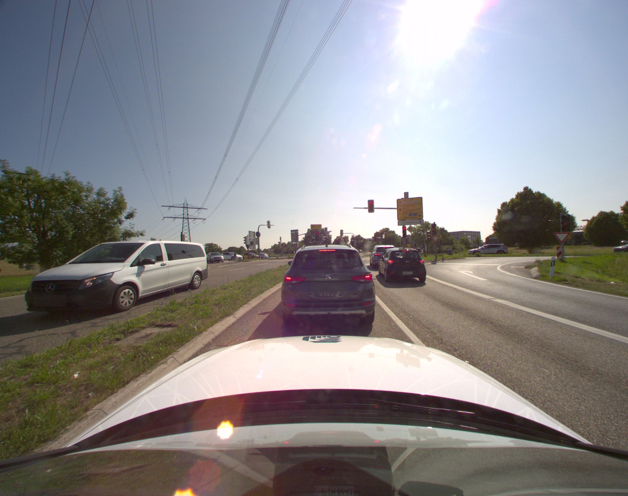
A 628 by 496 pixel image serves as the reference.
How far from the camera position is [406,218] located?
24312 mm

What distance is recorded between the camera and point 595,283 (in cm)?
888

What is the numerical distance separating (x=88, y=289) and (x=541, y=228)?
49.5 meters

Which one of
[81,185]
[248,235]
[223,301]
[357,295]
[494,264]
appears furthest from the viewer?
[248,235]

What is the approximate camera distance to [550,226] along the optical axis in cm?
3431

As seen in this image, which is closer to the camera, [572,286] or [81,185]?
[572,286]

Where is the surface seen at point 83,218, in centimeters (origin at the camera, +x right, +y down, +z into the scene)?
(-1191, -139, 1190)

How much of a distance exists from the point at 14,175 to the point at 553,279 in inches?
911

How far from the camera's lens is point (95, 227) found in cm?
1260

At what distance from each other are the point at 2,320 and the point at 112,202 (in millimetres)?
9789

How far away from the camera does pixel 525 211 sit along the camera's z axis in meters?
35.6

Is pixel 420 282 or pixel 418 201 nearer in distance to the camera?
pixel 420 282

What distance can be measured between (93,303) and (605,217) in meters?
108

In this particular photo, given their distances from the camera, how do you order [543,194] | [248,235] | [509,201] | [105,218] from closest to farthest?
[105,218], [248,235], [543,194], [509,201]

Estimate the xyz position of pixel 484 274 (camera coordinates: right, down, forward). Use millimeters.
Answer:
(8559, 1422, 12093)

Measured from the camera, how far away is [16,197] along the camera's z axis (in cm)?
1043

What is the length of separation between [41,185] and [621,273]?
26084 mm

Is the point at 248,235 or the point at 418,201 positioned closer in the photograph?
the point at 418,201

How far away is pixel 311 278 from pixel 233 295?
140 inches

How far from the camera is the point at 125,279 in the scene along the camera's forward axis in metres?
6.02

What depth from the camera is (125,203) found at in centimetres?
1361

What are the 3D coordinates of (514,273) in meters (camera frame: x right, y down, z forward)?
(10.23, 1.37, 12.28)

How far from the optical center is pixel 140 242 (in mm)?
7481
